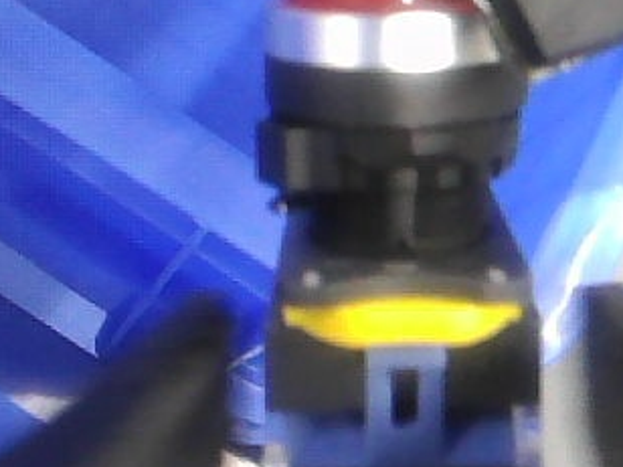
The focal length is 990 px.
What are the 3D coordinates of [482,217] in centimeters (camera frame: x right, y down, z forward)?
(1.7, -0.2, 9.9)

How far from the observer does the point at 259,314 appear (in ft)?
0.661

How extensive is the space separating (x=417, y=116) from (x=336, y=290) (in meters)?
0.018

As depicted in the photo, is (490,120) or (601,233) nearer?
(490,120)

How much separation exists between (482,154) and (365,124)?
0.012m

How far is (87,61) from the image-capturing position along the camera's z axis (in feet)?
0.537

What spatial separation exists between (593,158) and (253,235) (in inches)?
2.86

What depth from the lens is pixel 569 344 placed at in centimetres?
20.1

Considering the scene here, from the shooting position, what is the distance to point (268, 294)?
18.9 centimetres

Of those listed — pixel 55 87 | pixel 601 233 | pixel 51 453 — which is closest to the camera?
pixel 51 453

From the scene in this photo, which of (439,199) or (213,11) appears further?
(213,11)

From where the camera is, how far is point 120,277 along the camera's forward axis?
0.237m

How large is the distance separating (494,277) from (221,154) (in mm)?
81

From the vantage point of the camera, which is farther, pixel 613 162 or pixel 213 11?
pixel 213 11

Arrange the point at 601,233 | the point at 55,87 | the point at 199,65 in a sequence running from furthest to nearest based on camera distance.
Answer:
the point at 199,65, the point at 601,233, the point at 55,87

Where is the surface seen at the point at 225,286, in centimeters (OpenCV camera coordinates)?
(-1.6, 1.0, 19.8)

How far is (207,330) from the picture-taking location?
10.9 cm

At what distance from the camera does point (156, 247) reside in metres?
0.202

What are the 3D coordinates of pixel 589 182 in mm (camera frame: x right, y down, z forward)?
(54, -10, 192)

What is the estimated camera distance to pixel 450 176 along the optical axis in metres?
0.094

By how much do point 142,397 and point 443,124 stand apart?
0.037m

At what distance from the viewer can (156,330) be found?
0.113 meters
